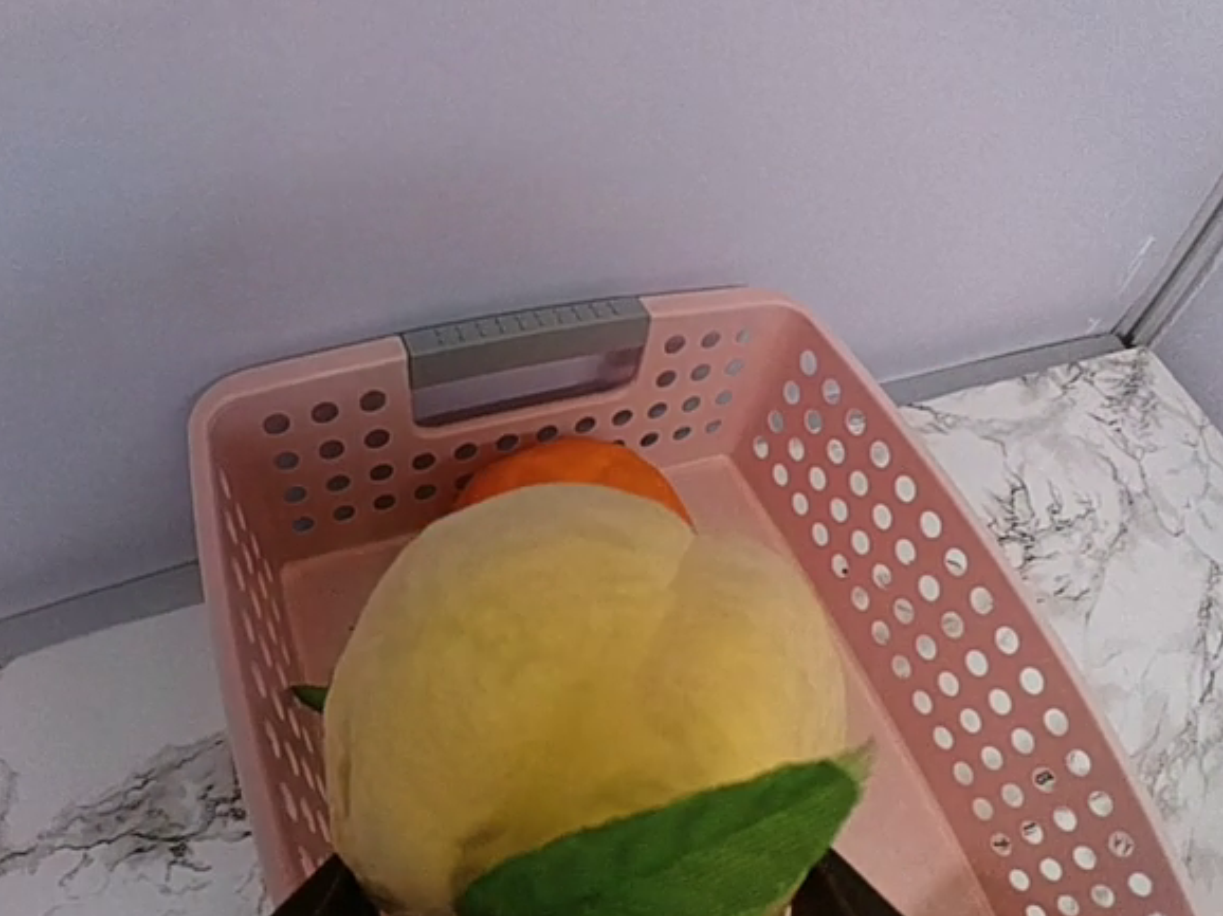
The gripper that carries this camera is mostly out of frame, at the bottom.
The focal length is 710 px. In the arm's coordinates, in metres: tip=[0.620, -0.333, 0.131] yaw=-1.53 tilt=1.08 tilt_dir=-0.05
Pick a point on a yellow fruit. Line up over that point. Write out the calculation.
Yellow fruit: at (566, 663)
Spot straight below the gripper: (582, 888)
Offset right in the image ≈ -0.008 m
Offset up in the image ≈ 0.017 m
Image right, in the arm's axes = (cos(yaw), sin(yaw)) = (cos(-1.53), sin(-1.53)) = (0.041, -0.999)
Image up, in the arm's axes = (-sin(yaw), cos(yaw)) = (0.999, 0.041)
Move = offset right × image right + offset up × image up = -0.008 × (0.041, -0.999) + 0.017 × (0.999, 0.041) = (0.017, 0.009) m
Target = tip + move = (0.620, -0.333) + (0.017, 0.009) = (0.637, -0.324) m
Distance to move = √(0.017² + 0.009²) = 0.019 m
Already lined up (within 0.02 m)? 0.019 < 0.02, so yes
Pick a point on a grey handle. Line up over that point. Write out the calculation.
Grey handle: at (447, 354)
Spot straight below the gripper: (582, 888)
Offset right in the image ≈ -0.033 m
Offset up in the image ≈ 0.149 m
Image right, in the arm's axes = (cos(yaw), sin(yaw)) = (cos(-1.53), sin(-1.53)) = (0.041, -0.999)
Image up, in the arm's axes = (-sin(yaw), cos(yaw)) = (0.999, 0.041)
Move = offset right × image right + offset up × image up = -0.033 × (0.041, -0.999) + 0.149 × (0.999, 0.041) = (0.147, 0.039) m
Target = tip + move = (0.620, -0.333) + (0.147, 0.039) = (0.767, -0.294) m
Distance to move = √(0.147² + 0.039²) = 0.152 m
Already lined up (within 0.02 m)? 0.152 ≥ 0.02, so no
